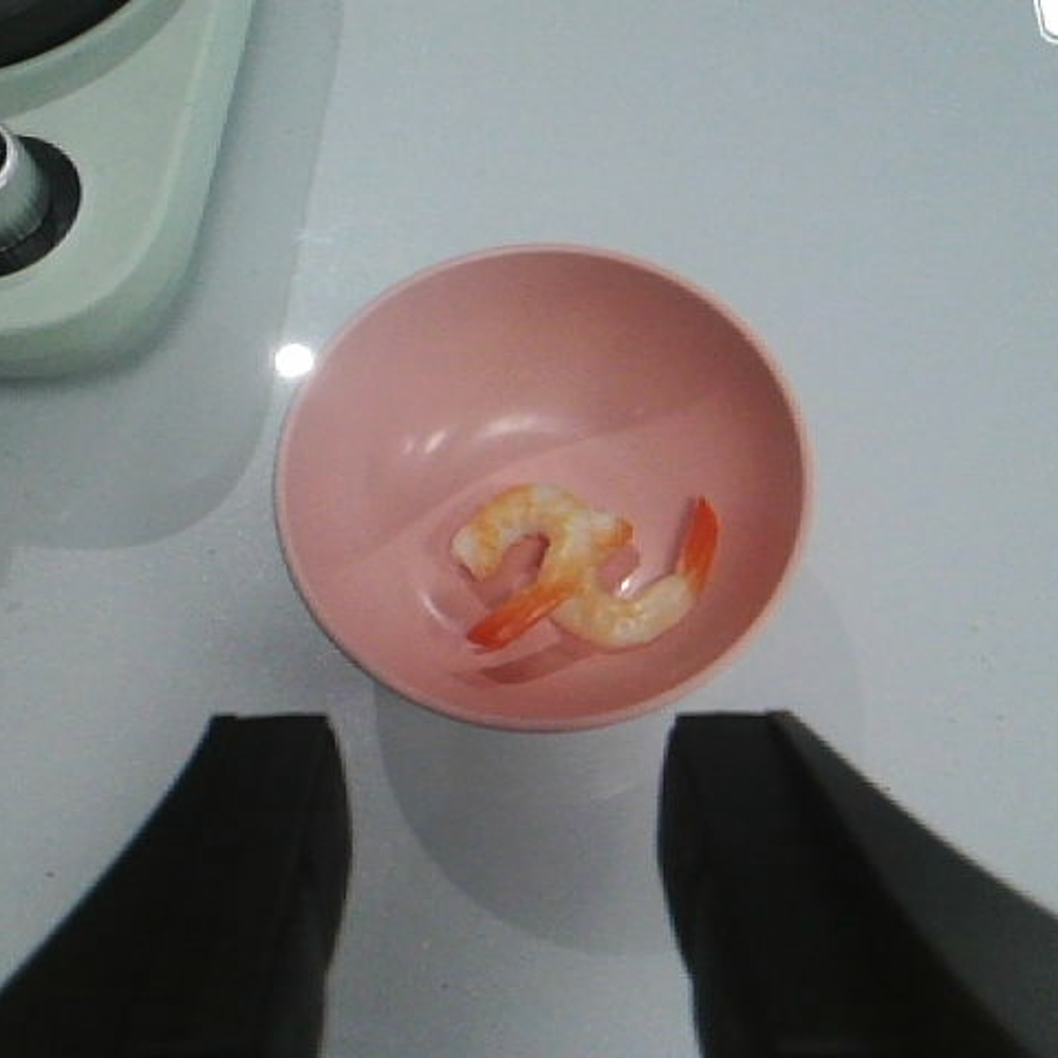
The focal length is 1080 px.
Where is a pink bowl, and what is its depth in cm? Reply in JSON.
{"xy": [576, 369], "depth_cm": 31.8}
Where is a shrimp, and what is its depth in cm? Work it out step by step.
Location: (605, 618)
Edge pixels: (576, 633), (717, 543)
Size in pixels = sqrt((717 - 576)**2 + (633 - 543)**2) = 167 px
True size ~ 4.6 cm
Distance from the camera = focal length * true size / size in pixels = 1080 * 4.6 / 167 = 29.7 cm
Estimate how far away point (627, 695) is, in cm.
25.5
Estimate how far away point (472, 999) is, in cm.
27.6
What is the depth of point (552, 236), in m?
0.37
